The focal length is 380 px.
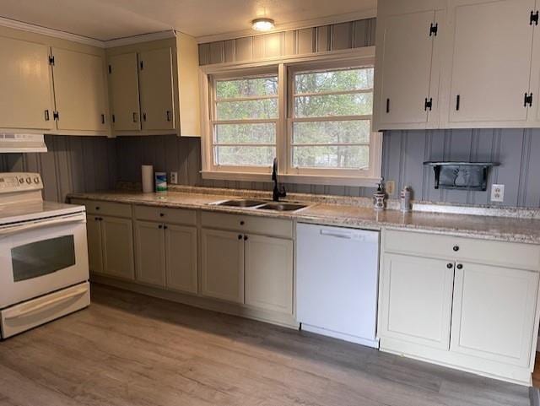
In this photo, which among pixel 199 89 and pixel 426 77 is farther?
pixel 199 89

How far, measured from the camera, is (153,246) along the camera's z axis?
3.35 meters

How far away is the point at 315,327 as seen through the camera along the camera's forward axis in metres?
2.77

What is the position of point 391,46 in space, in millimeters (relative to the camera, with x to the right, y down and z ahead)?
(802, -1026, 2502)

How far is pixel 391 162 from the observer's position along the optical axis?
2.91 m

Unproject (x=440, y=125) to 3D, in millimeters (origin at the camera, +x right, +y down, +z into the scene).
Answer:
(1097, -498, 2443)

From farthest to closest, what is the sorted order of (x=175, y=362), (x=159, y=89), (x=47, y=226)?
1. (x=159, y=89)
2. (x=47, y=226)
3. (x=175, y=362)

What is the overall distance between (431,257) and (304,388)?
3.53ft

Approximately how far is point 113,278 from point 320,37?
2.89 metres

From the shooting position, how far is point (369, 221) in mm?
2461

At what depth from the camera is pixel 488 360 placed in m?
2.24

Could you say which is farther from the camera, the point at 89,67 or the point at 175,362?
the point at 89,67

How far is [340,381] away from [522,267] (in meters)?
1.20

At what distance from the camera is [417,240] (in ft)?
7.65

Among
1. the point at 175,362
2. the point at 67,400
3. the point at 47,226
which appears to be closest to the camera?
the point at 67,400

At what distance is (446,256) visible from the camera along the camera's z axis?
226cm

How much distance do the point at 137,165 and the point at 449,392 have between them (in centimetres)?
348

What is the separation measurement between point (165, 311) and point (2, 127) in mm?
1968

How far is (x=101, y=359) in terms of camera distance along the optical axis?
2.46m

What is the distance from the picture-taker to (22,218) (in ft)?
9.00

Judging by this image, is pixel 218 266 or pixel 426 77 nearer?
pixel 426 77

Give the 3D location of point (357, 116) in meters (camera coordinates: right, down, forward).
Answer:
(0.70, -0.70, 3.05)

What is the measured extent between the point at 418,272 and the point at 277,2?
6.65ft
